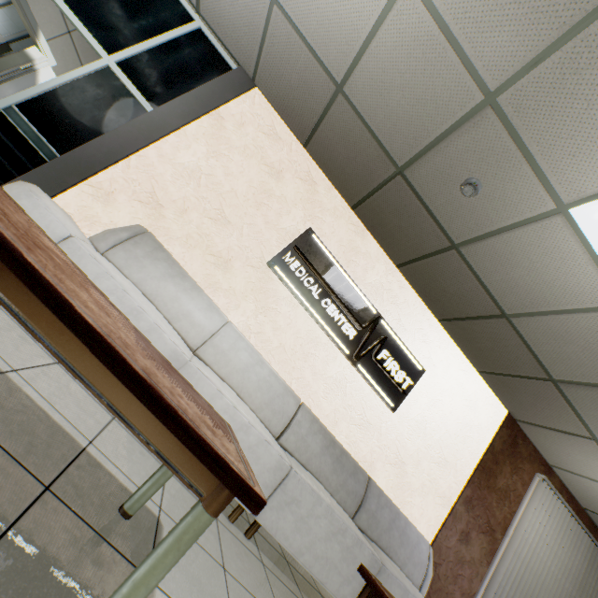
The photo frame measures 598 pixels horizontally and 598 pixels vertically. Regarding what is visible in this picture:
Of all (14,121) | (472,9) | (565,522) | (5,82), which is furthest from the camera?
(5,82)

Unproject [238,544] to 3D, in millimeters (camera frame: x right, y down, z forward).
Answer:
(-418, 1703, 2076)

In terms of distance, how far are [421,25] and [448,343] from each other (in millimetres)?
3614

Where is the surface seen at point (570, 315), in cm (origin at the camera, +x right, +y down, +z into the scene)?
(255, 15, 281)

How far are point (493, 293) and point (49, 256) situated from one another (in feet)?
12.3

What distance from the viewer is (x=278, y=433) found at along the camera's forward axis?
119 inches

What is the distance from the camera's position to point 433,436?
4023 millimetres

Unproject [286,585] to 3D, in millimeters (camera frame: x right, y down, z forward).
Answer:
(-94, 2129, 2223)

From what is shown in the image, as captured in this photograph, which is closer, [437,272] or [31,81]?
[437,272]

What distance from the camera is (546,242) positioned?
8.34ft

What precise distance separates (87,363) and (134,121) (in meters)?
3.40

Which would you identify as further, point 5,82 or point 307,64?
point 5,82

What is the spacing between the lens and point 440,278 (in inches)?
145

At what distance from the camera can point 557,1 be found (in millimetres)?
1664

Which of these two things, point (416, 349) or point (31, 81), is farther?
point (31, 81)

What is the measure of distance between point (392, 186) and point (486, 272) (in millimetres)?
1352

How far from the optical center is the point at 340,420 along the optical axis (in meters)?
3.60

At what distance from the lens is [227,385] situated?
2.69 metres

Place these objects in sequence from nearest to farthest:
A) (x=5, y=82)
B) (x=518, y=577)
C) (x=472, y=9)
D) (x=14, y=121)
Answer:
(x=472, y=9) → (x=14, y=121) → (x=518, y=577) → (x=5, y=82)

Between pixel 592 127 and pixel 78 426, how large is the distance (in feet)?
11.4

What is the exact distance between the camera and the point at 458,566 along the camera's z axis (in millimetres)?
3904

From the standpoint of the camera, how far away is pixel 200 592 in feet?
4.28

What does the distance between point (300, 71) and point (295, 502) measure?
4.09 m
